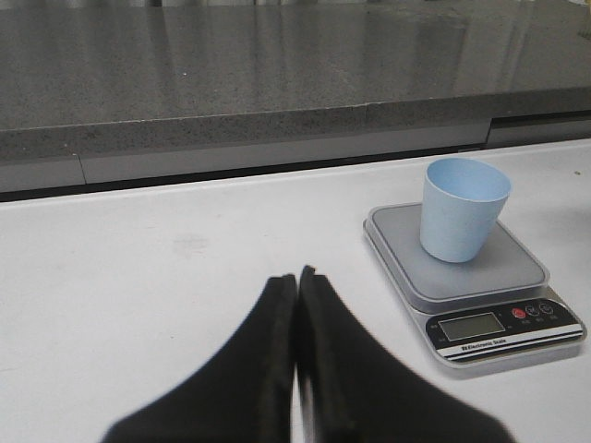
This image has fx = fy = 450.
Measure the cup at pixel (466, 191) for me, longest side. Measure in cm.
10.2cm
gripper aperture needed for the cup at pixel (466, 191), in cm?
6.8cm
the depth at the cup at pixel (466, 191), in cm?
45.2cm
